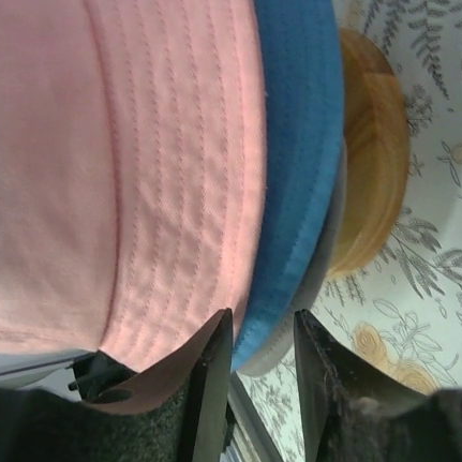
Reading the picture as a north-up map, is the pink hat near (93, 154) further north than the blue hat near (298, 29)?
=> No
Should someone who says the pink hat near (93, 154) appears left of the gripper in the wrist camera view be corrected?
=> No
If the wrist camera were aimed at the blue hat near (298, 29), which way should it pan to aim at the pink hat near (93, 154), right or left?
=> Left
